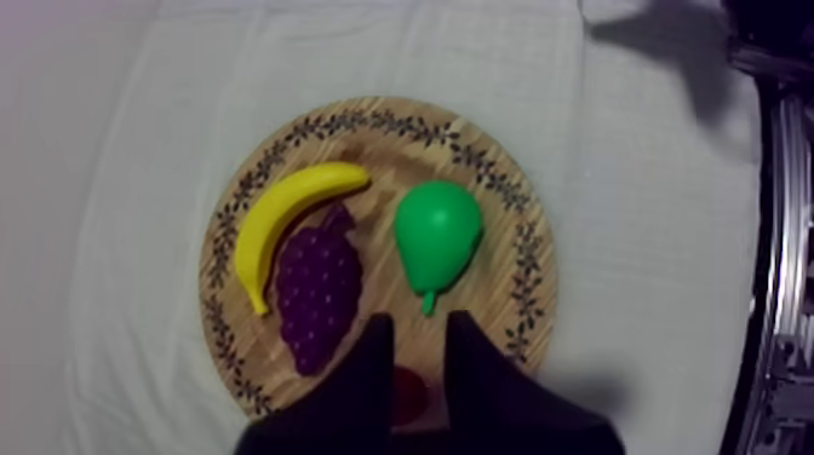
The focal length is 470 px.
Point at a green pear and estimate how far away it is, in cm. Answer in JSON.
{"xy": [440, 236], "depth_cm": 32.9}
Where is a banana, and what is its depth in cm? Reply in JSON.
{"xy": [285, 218], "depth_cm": 39.6}
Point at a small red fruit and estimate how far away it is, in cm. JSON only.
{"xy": [410, 393], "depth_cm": 33.6}
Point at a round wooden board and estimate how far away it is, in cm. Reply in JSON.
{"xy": [523, 247], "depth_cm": 35.7}
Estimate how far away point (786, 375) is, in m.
0.28
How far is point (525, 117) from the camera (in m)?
0.38
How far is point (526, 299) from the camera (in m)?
0.35
